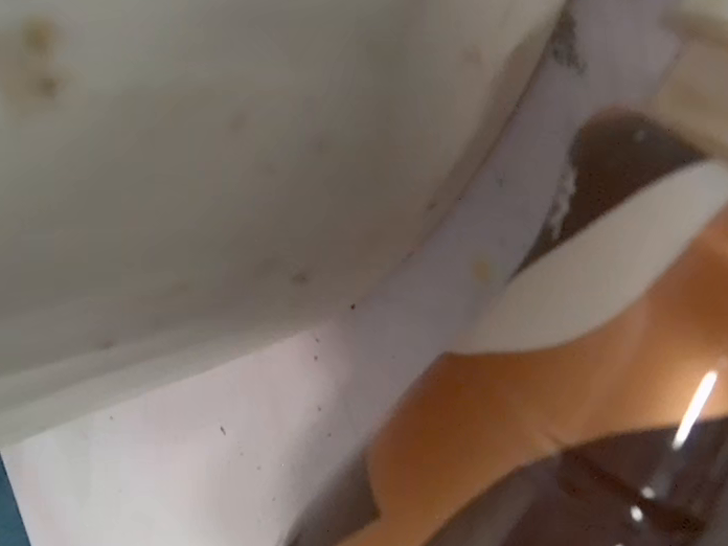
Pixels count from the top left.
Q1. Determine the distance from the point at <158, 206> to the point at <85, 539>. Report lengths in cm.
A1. 20.1 centimetres

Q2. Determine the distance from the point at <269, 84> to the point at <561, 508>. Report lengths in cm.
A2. 4.5 centimetres

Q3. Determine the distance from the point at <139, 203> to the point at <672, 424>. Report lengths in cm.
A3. 5.1 centimetres

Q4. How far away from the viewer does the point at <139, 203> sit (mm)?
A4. 65 millimetres

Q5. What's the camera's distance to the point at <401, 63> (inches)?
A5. 3.1 inches

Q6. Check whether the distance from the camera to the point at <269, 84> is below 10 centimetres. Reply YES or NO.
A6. YES

